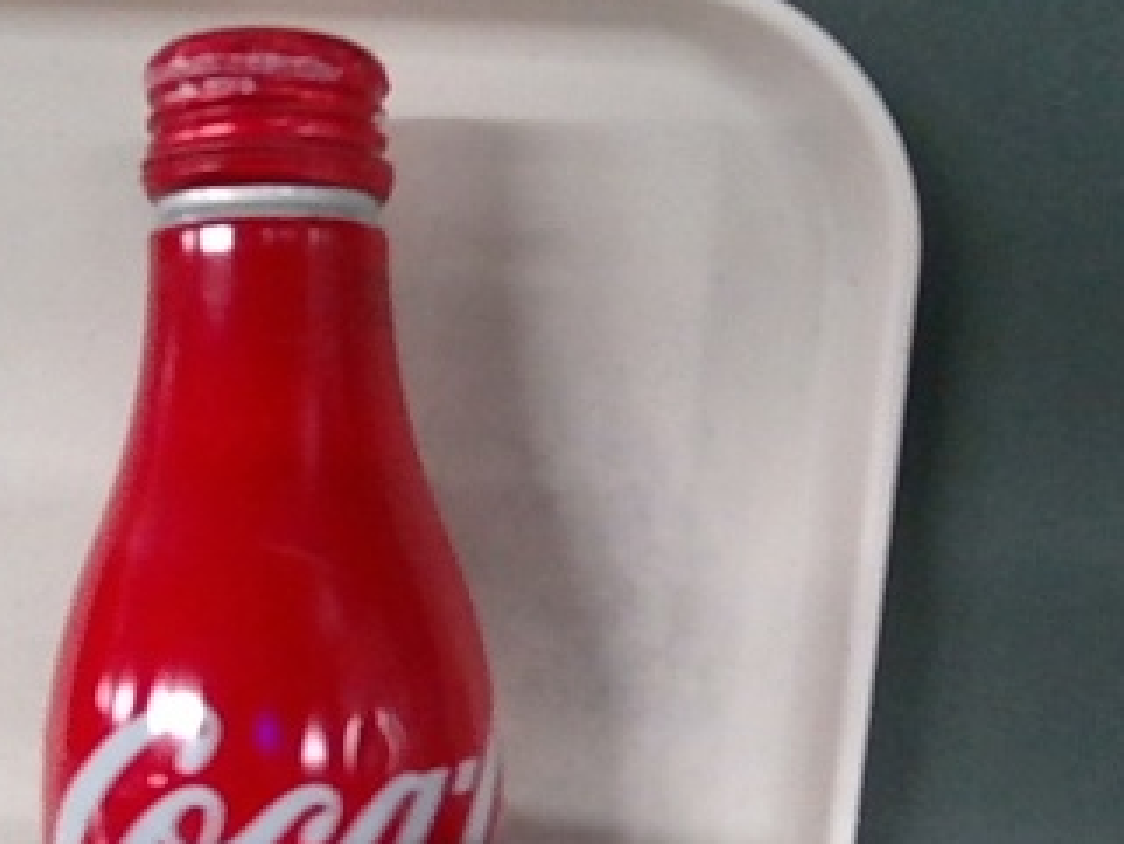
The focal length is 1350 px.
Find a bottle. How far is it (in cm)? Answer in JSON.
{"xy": [271, 779], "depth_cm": 13.7}
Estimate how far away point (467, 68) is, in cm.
18.9
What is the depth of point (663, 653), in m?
0.182
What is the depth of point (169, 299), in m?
0.153
